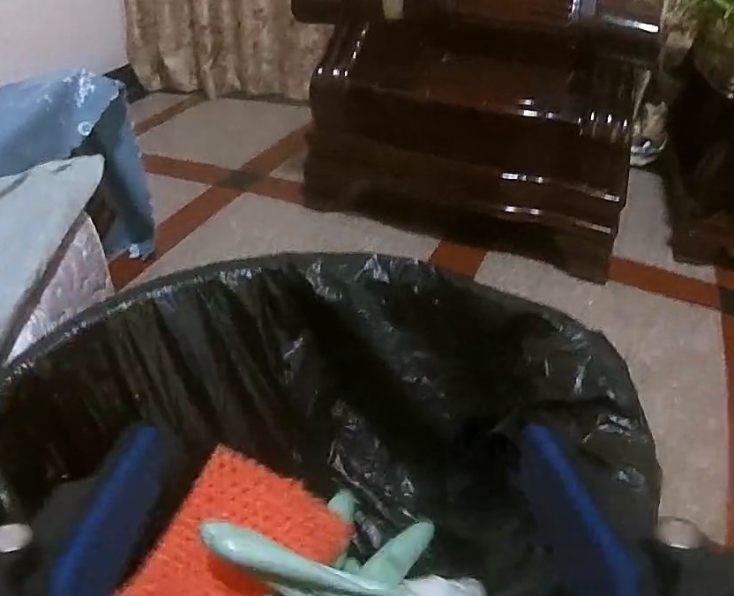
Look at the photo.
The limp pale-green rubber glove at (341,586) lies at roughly 255 mm from the camera.
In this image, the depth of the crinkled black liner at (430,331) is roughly 320 mm.
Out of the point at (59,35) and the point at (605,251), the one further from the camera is the point at (59,35).
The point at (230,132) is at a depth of 1922 mm.
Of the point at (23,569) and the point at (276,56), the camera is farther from the point at (276,56).
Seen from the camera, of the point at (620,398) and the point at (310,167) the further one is the point at (310,167).
